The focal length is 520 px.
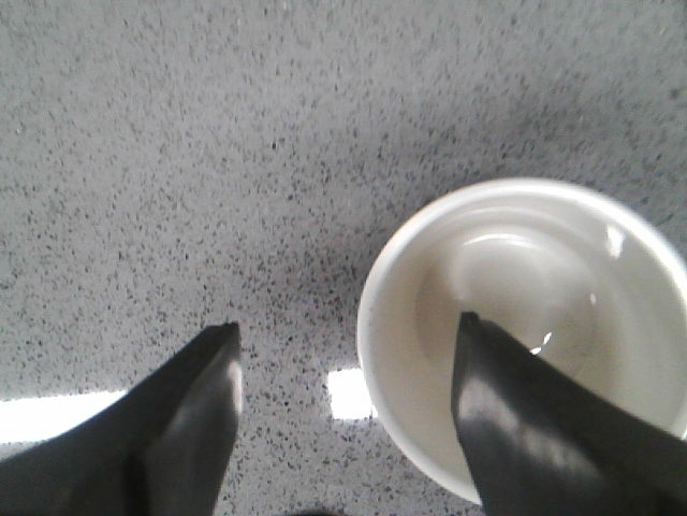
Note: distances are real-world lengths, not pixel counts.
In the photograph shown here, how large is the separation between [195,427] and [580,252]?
0.18m

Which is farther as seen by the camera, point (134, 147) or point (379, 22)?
point (134, 147)

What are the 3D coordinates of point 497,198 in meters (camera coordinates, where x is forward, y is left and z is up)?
(0.160, -0.046, 0.011)

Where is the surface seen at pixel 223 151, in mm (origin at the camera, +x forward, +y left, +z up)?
(271, 62, 43)

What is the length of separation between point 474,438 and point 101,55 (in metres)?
0.28

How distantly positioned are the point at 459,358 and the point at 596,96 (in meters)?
0.17

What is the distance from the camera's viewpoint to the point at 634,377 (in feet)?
0.63

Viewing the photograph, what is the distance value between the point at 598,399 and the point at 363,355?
86mm

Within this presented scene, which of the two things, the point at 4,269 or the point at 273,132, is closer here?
the point at 273,132

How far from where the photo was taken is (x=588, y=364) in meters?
0.22

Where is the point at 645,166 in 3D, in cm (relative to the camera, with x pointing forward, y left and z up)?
(22.7, -12.9, 2.9)

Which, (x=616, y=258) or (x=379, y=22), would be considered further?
(x=379, y=22)

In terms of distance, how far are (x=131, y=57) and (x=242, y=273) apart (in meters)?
0.13

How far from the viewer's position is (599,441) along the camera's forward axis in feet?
0.23

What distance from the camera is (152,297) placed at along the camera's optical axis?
273 mm

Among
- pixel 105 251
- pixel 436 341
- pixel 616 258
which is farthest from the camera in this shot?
pixel 105 251

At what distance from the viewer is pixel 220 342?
0.349 feet

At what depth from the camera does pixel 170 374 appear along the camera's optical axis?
92 mm

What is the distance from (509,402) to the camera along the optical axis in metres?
0.09

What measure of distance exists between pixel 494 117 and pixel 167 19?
180mm

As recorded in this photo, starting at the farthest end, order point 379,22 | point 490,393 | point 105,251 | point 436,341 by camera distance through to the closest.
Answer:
1. point 105,251
2. point 379,22
3. point 436,341
4. point 490,393

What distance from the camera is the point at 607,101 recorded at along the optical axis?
23.2cm

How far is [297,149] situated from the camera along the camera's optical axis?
26.2 centimetres
